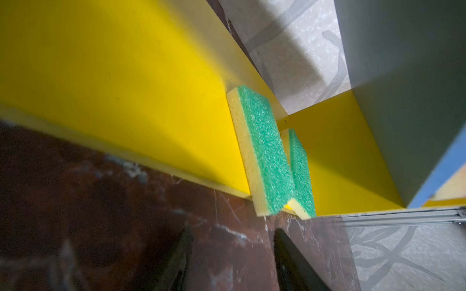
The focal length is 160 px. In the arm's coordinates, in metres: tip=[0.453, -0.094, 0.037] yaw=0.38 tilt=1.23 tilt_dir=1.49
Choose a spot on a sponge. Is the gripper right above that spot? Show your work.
Sponge: pixel (267, 169)
Spot straight below the gripper: (198, 241)
Gap right in the image: about 0.047 m
Gap up in the image: about 0.055 m
Image right, in the arm's axes = (cos(yaw), sin(yaw)) = (cos(0.38), sin(0.38)) = (0.929, 0.371)
Image up, in the arm's axes = (-sin(yaw), cos(yaw)) = (-0.371, 0.929)
Move = gap right * image right + gap up * image up = 0.047 * (0.929, 0.371) + 0.055 * (-0.371, 0.929) = (0.023, 0.069) m
Goal = tip + move = (0.453, -0.094) + (0.023, 0.069) = (0.476, -0.025) m
Length of the move = sqrt(0.023^2 + 0.069^2) = 0.073 m
Lined up (within 0.02 m)? 0.073 >= 0.02, so no
